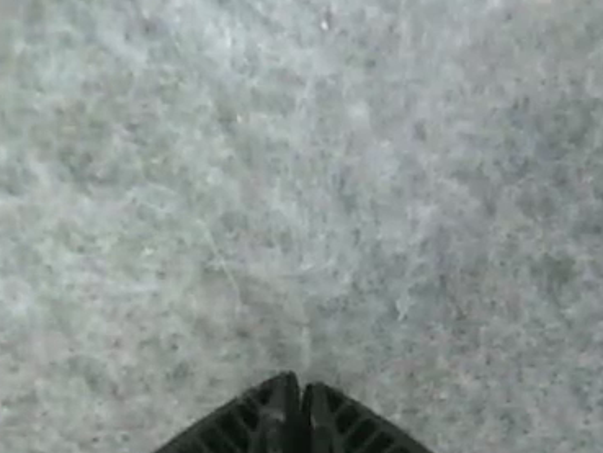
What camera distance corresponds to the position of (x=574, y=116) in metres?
0.120

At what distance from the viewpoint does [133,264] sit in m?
0.117

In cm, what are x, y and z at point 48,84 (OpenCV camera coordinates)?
(-3.8, -2.1, 11.4)

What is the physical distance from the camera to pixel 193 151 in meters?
0.116

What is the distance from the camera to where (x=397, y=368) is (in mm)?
122

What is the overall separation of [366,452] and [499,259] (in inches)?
1.55

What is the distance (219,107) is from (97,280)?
3.3 centimetres

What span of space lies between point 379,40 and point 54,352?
0.231 ft

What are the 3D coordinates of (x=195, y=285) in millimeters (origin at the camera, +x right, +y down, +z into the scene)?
(-17, 9, 118)

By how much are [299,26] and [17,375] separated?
0.070m

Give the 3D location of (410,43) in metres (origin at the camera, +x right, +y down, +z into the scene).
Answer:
(0.017, -0.028, 0.117)

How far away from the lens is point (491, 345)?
0.404ft

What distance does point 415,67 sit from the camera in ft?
0.385

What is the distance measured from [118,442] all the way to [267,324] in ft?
0.100

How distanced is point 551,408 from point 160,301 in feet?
0.225

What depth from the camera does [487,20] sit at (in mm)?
117

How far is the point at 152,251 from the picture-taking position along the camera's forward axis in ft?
0.384

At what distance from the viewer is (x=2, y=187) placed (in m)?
0.115
